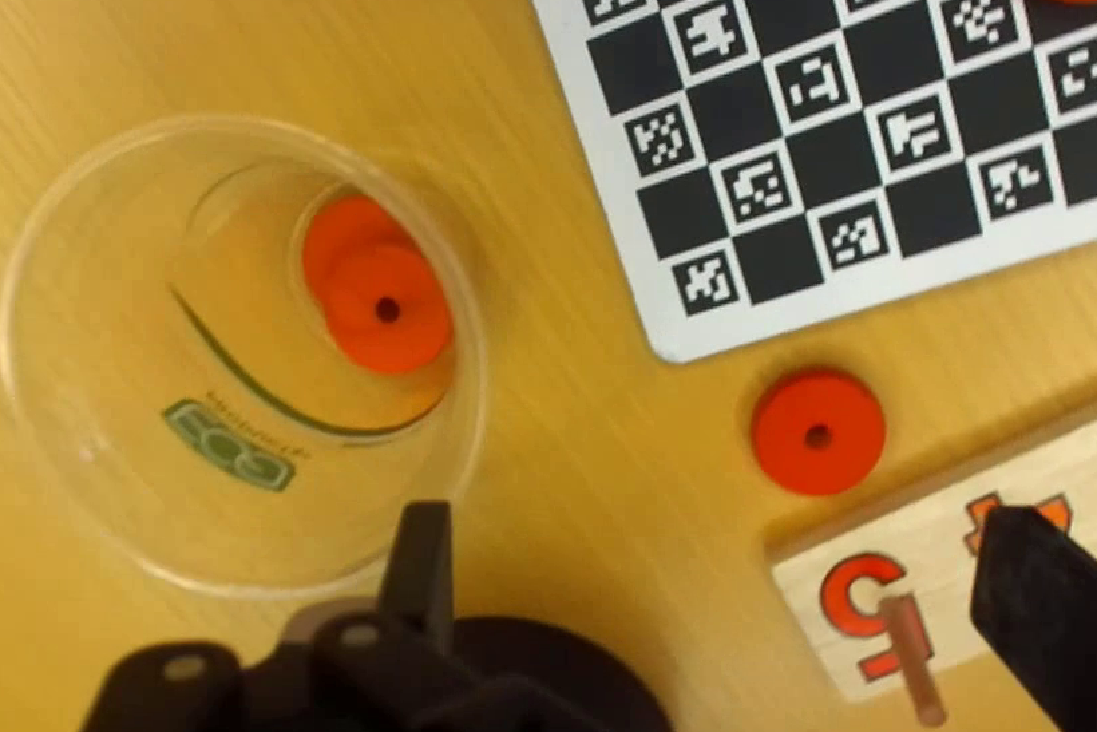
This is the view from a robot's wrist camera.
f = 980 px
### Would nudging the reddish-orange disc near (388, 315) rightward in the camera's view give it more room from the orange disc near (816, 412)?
no

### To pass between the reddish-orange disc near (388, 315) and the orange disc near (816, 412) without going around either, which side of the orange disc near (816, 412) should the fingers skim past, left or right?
left

